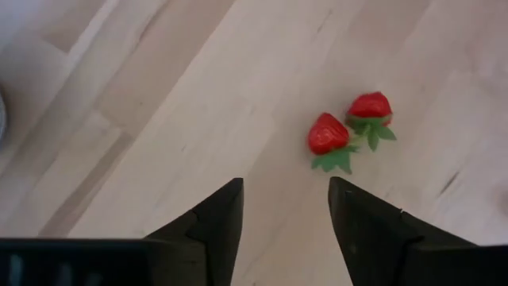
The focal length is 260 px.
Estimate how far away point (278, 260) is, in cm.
20.9
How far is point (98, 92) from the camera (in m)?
0.21
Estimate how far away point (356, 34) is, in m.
0.22
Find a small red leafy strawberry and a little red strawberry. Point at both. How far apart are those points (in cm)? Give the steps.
Small red leafy strawberry: at (369, 112), depth ≈ 19.0 cm
Little red strawberry: at (329, 134), depth ≈ 18.9 cm
Offset across the image ≈ 3.5 cm
Depth offset = 19.0 - 18.9 = 0.1 cm
Straight-line distance = sqrt(offset across the image^2 + depth offset^2) = sqrt(3.5^2 + 0.1^2) = 3.5 cm
